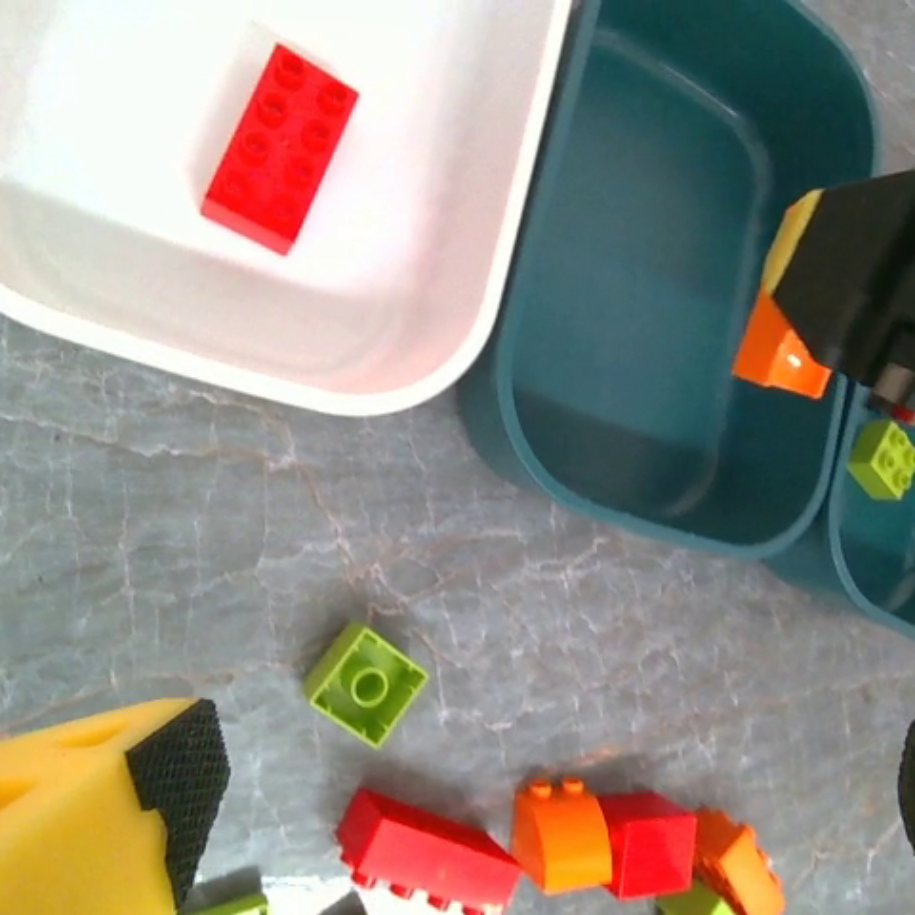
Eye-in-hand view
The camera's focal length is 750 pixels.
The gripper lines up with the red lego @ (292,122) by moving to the left.
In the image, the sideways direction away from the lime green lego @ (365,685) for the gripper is right.
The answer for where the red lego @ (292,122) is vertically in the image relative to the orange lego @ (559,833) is up.
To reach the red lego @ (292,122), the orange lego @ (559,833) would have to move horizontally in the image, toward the left.
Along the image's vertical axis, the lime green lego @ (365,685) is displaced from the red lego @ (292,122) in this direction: down.
